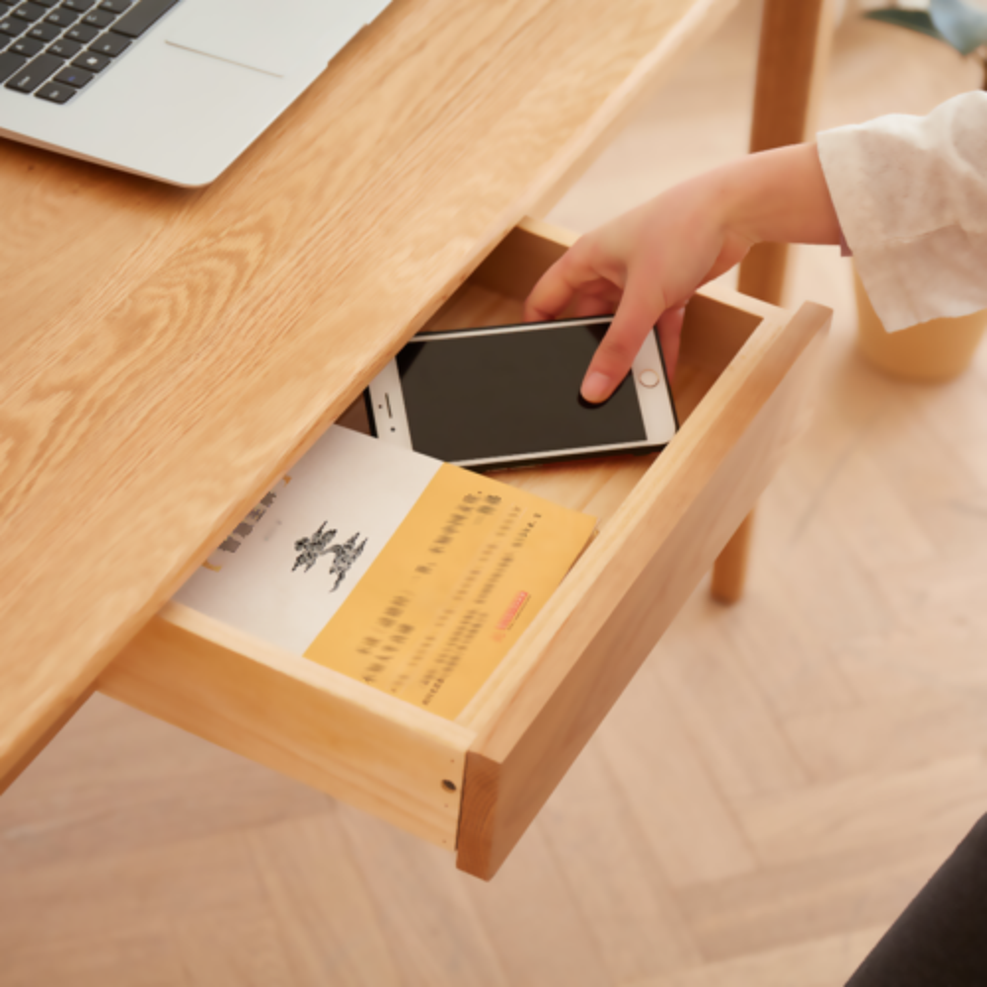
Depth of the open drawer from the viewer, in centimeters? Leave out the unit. 74.1
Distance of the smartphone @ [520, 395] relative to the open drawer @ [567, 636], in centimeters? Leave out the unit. 16.8
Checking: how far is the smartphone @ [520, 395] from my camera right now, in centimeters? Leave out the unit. 87.1
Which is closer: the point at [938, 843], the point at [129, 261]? point at [129, 261]
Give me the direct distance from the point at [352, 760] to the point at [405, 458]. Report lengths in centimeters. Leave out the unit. 15.9
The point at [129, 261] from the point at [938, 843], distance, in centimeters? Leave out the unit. 65.4
